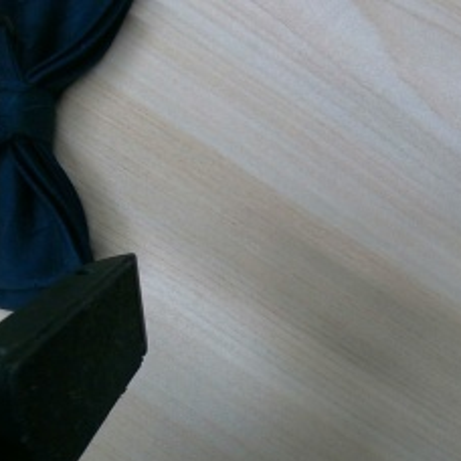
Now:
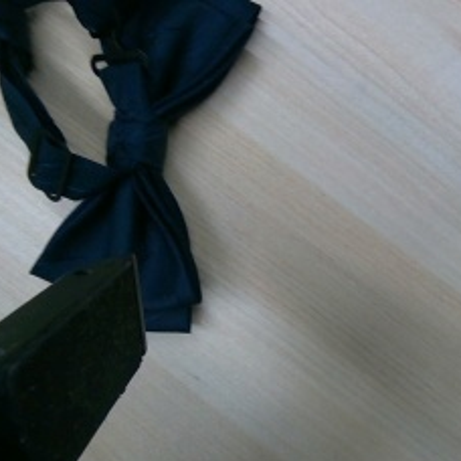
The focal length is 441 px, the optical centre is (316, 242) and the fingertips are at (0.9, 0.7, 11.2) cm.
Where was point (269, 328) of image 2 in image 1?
[189, 307]
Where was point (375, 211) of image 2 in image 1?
[275, 171]
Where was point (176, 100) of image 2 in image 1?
[52, 66]
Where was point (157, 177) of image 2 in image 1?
[41, 149]
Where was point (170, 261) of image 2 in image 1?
[59, 238]
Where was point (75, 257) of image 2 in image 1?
out of view
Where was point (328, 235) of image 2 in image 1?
[229, 199]
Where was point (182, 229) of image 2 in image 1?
[74, 203]
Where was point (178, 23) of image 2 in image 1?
out of view
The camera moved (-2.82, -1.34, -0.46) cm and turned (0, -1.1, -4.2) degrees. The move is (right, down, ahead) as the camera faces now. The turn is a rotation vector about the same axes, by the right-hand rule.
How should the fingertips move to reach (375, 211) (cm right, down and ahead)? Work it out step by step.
Match in image 1: (275, 171)
Lens distortion: small
Without the rotation = (275, 171) rotated by (0, 1.1, 4.2) degrees = (289, 169)
Disparity in x = 289 - 375 = -86 px
Pixels from centre = 289 - 316 = -27 px
Depth = (focal length · move right - pixels from centre · move ahead) / disparity = (441 · (-2.82) - (-27) · (-0.46)) / (-86) = (-1243.62 - 12.42) / (-86) = -1256.04 / (-86) = 14.6 cm
Right of the camera = (x - centre x) · depth / focal length = (375 - 316) · 14.6 / 441 = 2.0 cm
Down from the camera = (y - centre y) · depth / focal length = (211 - 242) · 14.6 / 441 = -1.0 cm
From the fingertips = (right, down, depth) - fingertips = (2.0, -1.0, 14.6) - (0.9, 0.7, 11.2) = (1.1, -1.7, 3.4) cm
Between the fingers? no
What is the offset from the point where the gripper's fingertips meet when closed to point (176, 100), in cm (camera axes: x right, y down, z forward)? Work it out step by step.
Match in image 1: (52, 66)
Lens distortion: small
Without the rotation = (52, 66) rotated by (0, 1.1, 4.2) degrees = (77, 50)
Disparity in x = 77 - 176 = -99 px
Pixels from centre = 77 - 316 = -239 px
Depth = (focal length · move right - pixels from centre · move ahead) / disparity = (441 · (-2.82) - (-239) · (-0.46)) / (-99) = (-1243.62 - 109.94) / (-99) = -1353.56 / (-99) = 13.7 cm
Right of the camera = (x - centre x) · depth / focal length = (176 - 316) · 13.7 / 441 = -4.3 cm
Down from the camera = (y - centre y) · depth / focal length = (100 - 242) · 13.7 / 441 = -4.4 cm
From the fingertips = (right, down, depth) - fingertips = (-4.3, -4.4, 13.7) - (0.9, 0.7, 11.2) = (-5.2, -5.1, 2.5) cm
Between the fingers? no
